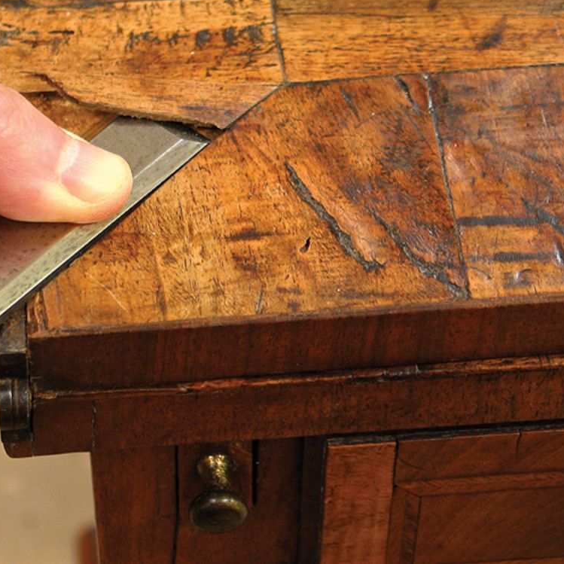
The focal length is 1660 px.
Q: distance between pixel [118, 271] and the brass knob at [217, 497]? Answer in cm. Number only. -> 6.8
Please compute the straight-line distance between pixel [409, 391] and pixel [288, 226]. Answer in cm. Number only. -> 4.8
what depth is pixel [125, 113] at
Answer in cm. Number only. -> 41.7
Let me know the depth of the brass knob at [217, 497]. Answer in cm. Number only. -> 41.5
Estimate the camera's range to pixel [288, 226]. Answer in cm. Number only. -> 39.3
